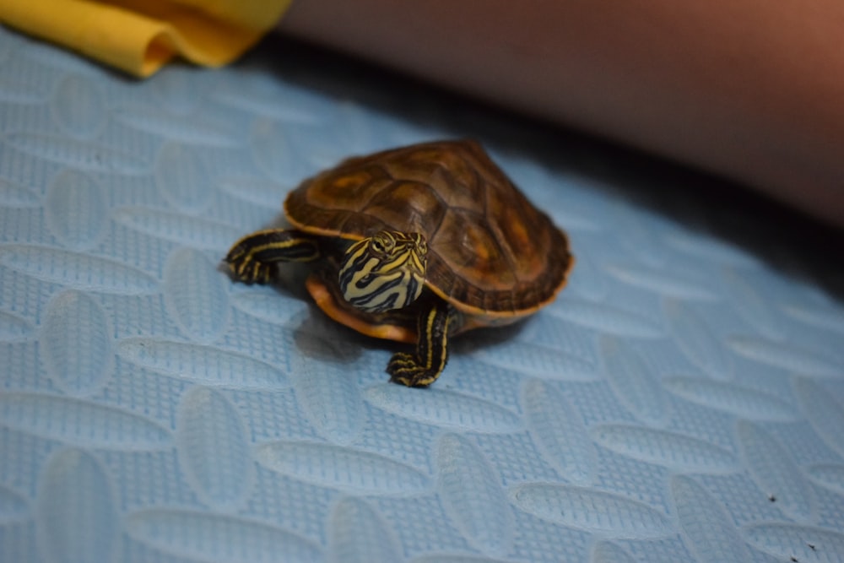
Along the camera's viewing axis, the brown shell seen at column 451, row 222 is 0.233 m out.
